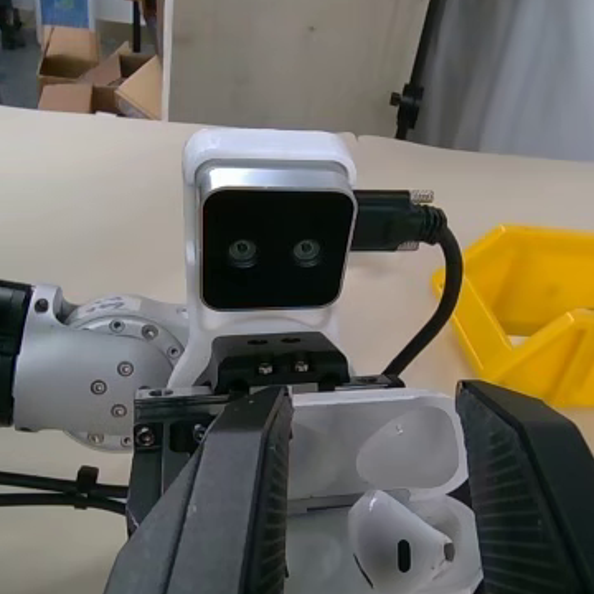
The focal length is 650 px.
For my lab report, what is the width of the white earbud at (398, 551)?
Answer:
2.0 centimeters
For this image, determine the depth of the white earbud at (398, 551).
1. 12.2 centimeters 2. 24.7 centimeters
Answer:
1
